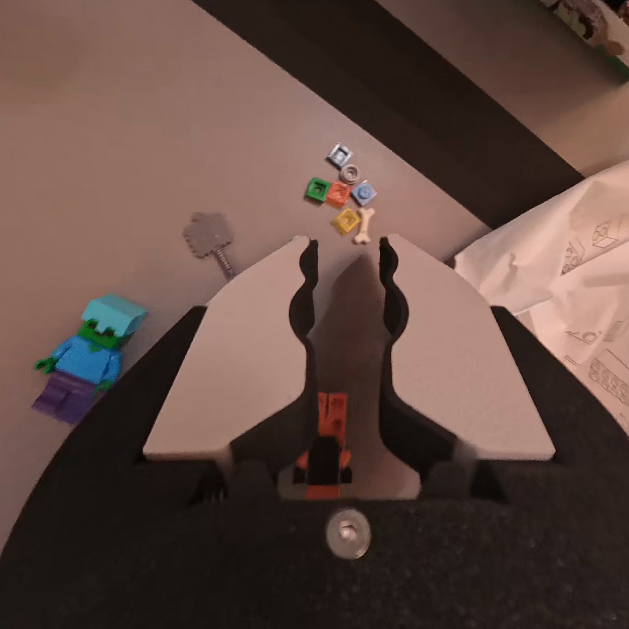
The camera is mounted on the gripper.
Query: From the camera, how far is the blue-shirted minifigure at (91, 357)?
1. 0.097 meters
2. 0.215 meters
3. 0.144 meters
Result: 3. 0.144 meters
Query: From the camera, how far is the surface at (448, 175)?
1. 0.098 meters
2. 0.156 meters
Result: 2. 0.156 meters
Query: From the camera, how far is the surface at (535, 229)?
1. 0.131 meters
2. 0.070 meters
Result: 1. 0.131 meters
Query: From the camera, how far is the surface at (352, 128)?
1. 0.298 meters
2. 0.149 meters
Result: 2. 0.149 meters
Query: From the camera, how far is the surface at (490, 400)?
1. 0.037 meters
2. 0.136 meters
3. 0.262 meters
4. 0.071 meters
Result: 4. 0.071 meters
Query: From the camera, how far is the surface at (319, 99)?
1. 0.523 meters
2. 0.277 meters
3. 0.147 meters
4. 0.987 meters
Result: 3. 0.147 meters
